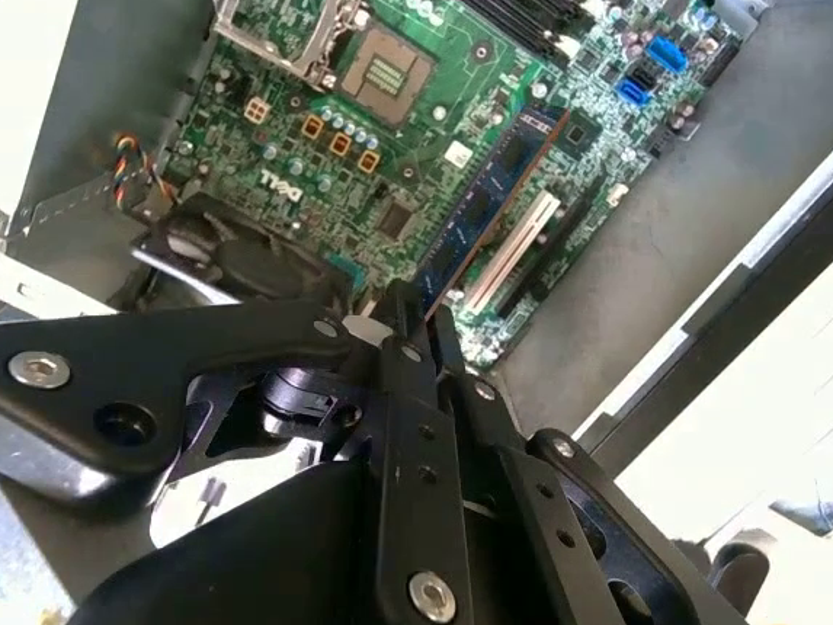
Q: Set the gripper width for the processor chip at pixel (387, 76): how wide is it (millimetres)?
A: ~38 mm.
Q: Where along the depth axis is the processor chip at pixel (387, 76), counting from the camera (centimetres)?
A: ~31.6 cm.
